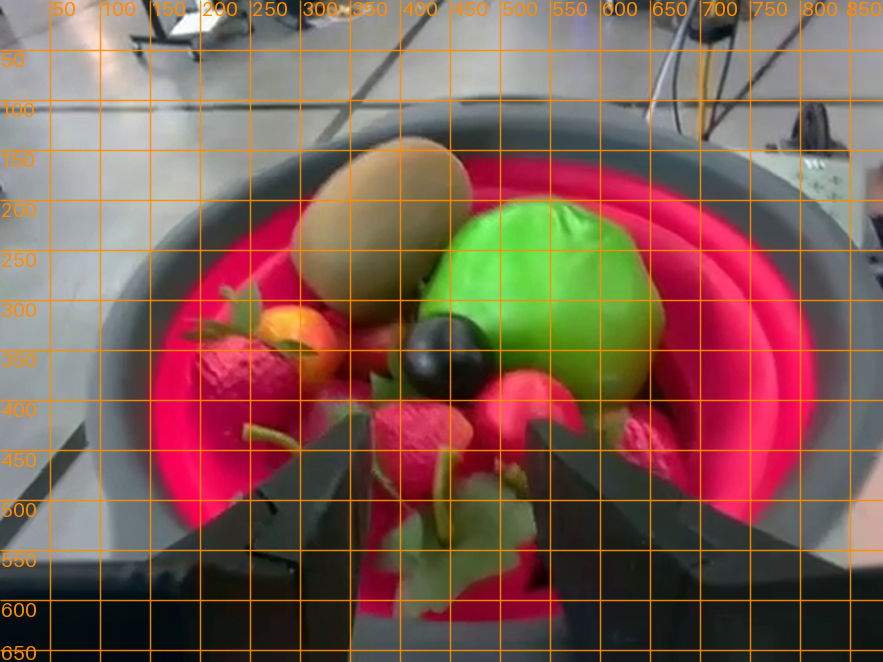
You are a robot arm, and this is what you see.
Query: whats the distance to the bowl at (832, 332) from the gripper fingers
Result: Estimated at 3.8 inches.
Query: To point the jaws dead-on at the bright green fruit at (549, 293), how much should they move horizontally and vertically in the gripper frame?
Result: Correction is 1.3 inches right and 0.4 inches up.
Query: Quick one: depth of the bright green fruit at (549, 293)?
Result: Roughly 6.5 inches from the viewpoint.
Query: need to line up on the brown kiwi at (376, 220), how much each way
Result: Adjust 0.7 inches left and 1.0 inches up.
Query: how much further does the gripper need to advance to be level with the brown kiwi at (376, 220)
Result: About 4.0 inches along the axis.
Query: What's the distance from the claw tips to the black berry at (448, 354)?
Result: Looks like 1.7 inches.
